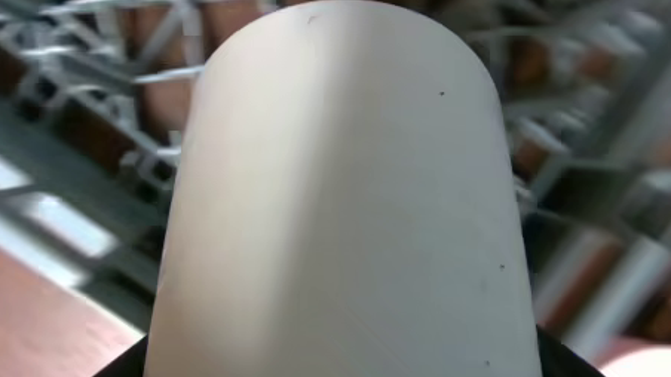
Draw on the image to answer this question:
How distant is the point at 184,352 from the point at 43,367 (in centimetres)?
24.1

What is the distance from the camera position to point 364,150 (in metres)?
0.071

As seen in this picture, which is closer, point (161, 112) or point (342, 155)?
point (342, 155)

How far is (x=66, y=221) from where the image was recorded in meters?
0.169

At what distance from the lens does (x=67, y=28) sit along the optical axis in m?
0.229

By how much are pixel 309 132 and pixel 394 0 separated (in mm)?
202

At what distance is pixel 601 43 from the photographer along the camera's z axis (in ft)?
0.836

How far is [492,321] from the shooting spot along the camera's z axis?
0.069 metres

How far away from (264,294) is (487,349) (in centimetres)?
3.1

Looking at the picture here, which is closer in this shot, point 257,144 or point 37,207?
point 257,144

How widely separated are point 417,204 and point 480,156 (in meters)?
0.018

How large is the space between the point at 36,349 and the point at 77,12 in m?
0.176

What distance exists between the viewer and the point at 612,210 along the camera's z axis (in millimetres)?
205

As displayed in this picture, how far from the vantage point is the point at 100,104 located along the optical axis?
9.25 inches

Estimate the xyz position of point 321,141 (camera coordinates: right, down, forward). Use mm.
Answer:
(-2, -7, 71)

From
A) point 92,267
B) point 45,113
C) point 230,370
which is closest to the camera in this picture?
point 230,370

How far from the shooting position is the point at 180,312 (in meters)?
0.070

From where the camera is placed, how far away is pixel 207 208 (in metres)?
0.074

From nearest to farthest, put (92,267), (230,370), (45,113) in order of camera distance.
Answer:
(230,370) < (92,267) < (45,113)

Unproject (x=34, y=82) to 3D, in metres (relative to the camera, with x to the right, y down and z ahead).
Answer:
(-0.147, -0.052, 0.231)

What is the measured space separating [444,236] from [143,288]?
0.128 m

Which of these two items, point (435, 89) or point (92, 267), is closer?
point (435, 89)

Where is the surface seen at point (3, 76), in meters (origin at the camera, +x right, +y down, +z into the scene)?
(-0.162, -0.055, 0.230)
